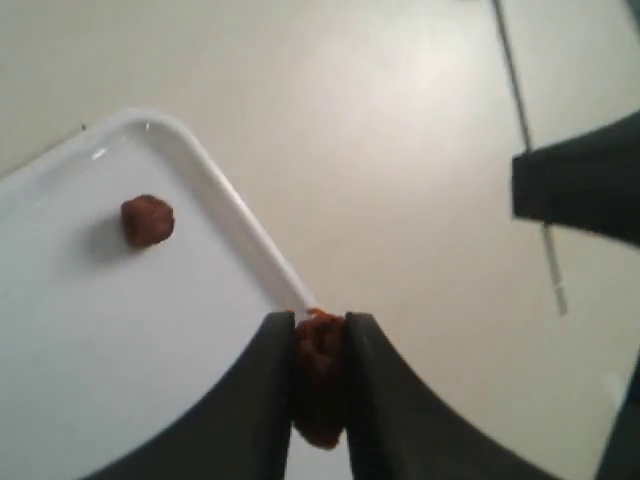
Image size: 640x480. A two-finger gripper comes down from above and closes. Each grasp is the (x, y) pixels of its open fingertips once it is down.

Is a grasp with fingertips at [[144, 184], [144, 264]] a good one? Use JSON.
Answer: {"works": true}

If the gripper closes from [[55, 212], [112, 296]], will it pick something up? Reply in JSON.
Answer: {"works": false, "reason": "misses"}

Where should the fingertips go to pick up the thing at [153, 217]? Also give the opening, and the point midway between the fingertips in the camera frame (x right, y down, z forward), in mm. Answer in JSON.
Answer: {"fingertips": [[117, 182], [167, 261]], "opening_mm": 48, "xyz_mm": [-91, 3, 258]}

